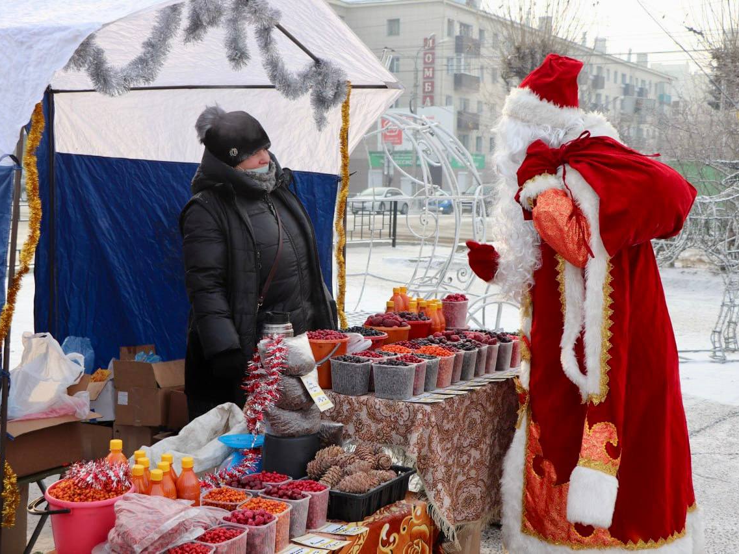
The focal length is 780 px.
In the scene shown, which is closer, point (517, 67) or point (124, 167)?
point (124, 167)

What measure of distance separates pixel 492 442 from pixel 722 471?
2371 mm

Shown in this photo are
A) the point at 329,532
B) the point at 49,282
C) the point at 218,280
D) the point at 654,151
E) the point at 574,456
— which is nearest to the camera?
the point at 329,532

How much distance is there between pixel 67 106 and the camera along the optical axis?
4.61 m

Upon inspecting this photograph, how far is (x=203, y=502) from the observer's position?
2.21 m

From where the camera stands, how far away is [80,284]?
470cm

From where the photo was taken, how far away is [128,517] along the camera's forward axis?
6.21 feet

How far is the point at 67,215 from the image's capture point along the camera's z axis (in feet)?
15.2

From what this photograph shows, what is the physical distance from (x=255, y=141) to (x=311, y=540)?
206 centimetres

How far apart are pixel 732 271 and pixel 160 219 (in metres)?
5.49

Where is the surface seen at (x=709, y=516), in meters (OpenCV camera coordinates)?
(1.80, 1.27, 4.13)

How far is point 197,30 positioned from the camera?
3.75m

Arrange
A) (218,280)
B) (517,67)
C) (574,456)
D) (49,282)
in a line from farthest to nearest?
(517,67) → (49,282) → (218,280) → (574,456)

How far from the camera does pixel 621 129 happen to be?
18407mm

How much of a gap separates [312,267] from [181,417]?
1.04m

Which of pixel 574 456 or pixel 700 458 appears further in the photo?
pixel 700 458

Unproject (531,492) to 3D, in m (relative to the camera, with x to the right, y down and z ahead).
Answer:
(0.61, 0.80, 2.90)

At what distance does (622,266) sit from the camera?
8.97ft

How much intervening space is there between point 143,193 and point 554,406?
119 inches

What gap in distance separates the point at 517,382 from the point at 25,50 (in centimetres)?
215

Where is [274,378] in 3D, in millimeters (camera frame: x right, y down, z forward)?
(-297, 318, 2433)

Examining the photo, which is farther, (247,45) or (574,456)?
(247,45)

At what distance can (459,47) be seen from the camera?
1770 inches
